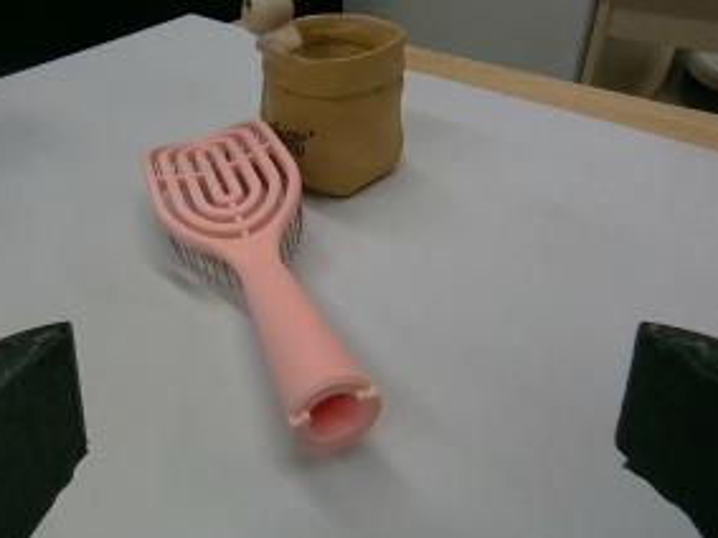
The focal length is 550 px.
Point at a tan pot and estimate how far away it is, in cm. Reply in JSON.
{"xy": [333, 82], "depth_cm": 26.8}
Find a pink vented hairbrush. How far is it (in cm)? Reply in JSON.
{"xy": [221, 176], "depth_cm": 28.0}
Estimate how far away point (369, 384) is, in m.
0.173
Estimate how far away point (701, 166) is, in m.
0.303
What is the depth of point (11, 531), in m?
0.072
